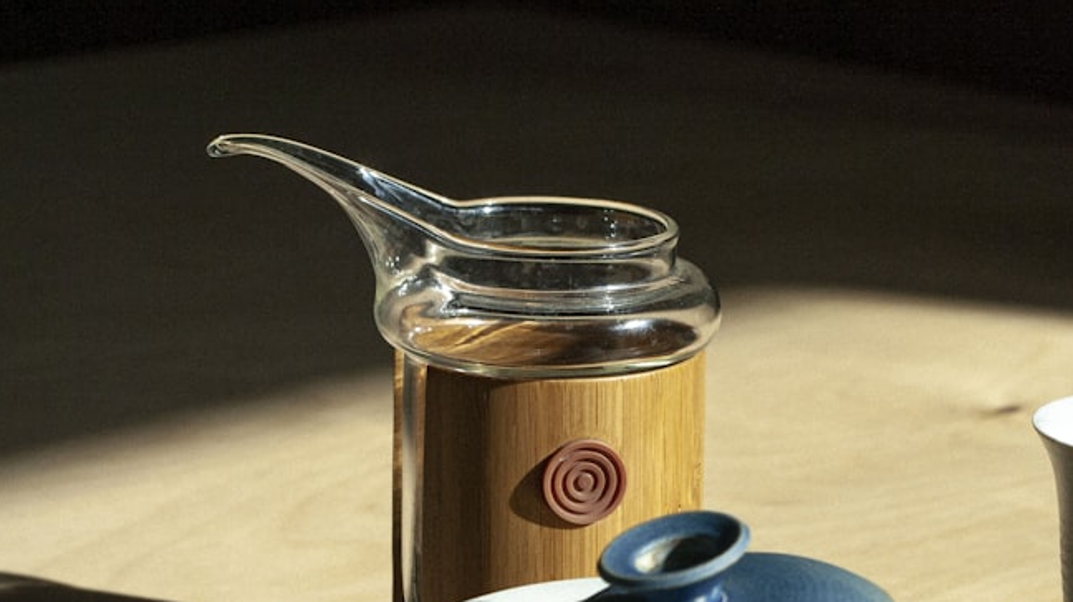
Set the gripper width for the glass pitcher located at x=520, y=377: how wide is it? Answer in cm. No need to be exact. 9
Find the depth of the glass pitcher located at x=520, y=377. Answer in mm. 729
